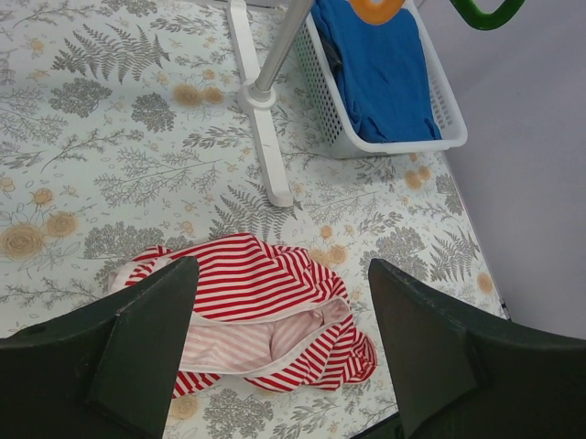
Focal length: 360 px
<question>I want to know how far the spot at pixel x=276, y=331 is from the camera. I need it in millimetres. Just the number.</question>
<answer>418</answer>
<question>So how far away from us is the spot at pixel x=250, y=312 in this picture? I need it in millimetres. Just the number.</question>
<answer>411</answer>
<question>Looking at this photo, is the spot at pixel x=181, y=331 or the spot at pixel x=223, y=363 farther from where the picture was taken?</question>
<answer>spot at pixel x=223, y=363</answer>
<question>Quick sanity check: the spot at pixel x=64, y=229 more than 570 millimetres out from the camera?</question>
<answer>no</answer>
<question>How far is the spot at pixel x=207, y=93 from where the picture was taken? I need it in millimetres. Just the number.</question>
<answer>543</answer>
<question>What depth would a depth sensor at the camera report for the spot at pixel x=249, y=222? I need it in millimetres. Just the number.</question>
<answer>507</answer>
